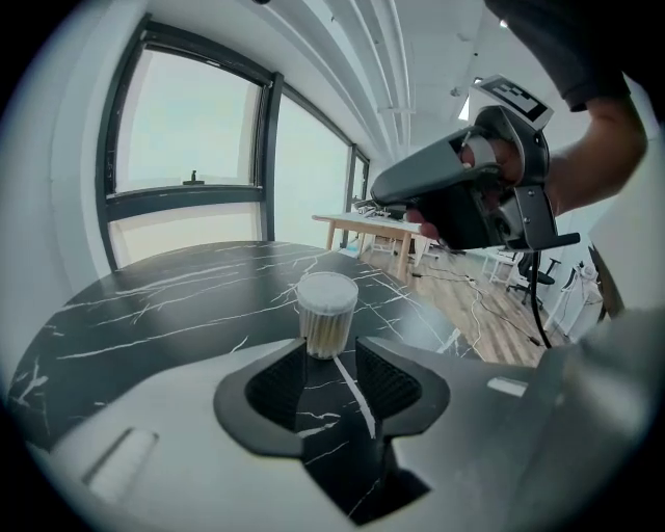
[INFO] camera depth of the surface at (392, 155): 2945 mm
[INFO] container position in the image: (327, 313)
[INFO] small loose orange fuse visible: NO
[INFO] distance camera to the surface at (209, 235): 765 mm
